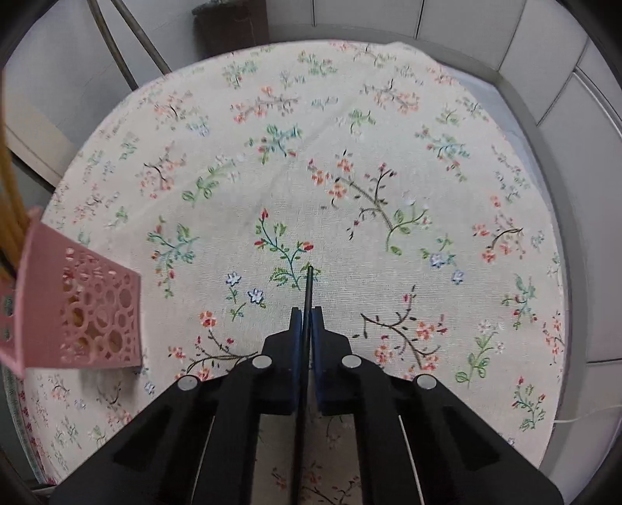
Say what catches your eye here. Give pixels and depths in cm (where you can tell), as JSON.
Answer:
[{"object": "black chopstick", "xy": [308, 283], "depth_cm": 13.5}, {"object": "basket", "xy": [85, 310]}, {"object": "flowered tablecloth", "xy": [350, 175], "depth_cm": 15.0}]

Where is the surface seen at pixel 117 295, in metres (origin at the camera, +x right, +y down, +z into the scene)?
(-0.122, 0.025, 0.118)

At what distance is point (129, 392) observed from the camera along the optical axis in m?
0.117

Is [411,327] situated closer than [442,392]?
No

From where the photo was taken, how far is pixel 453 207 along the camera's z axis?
0.137 m

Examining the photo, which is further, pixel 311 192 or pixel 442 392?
pixel 311 192

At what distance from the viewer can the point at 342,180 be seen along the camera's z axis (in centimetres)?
15.0

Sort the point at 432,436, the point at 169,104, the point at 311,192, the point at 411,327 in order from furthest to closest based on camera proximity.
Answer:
the point at 169,104 → the point at 311,192 → the point at 411,327 → the point at 432,436

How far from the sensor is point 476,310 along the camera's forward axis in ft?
0.398

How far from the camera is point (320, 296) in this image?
0.133m

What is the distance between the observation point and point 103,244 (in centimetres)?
15.3

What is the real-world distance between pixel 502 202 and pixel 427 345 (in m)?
0.126

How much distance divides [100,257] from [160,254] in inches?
1.86

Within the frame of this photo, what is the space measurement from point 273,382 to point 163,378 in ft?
0.344

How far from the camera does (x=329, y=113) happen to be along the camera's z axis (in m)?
0.168

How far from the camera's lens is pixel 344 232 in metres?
0.143

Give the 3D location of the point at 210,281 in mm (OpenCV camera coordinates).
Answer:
(-60, 15, 140)

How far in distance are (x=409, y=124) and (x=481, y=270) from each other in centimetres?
12.6
